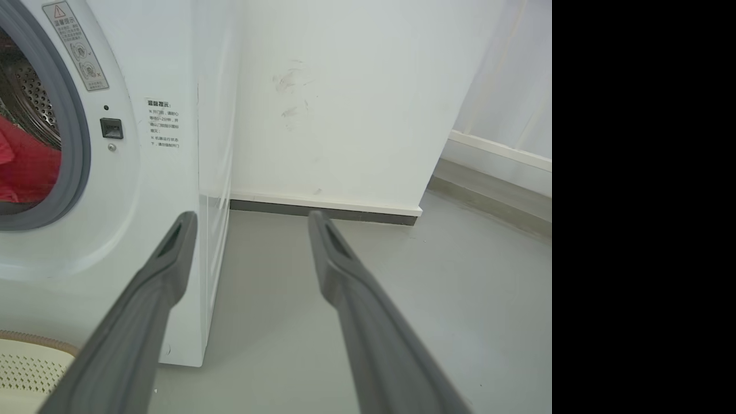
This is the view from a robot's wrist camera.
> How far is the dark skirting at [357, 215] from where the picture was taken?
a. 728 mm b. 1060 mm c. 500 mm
b.
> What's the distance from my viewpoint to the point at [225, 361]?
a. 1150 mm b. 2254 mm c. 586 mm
c.
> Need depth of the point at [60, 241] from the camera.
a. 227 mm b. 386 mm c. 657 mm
b.
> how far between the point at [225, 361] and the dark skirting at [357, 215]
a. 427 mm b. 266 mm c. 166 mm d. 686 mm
d.
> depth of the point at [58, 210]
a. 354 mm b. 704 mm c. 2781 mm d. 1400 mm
a.
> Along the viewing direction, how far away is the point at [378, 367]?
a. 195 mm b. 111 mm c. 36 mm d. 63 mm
d.
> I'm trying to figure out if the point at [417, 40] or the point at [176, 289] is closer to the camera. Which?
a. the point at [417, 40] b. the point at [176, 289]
b.
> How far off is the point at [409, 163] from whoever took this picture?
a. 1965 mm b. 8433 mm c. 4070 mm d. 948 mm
d.
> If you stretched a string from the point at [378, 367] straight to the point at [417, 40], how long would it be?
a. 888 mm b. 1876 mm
a.
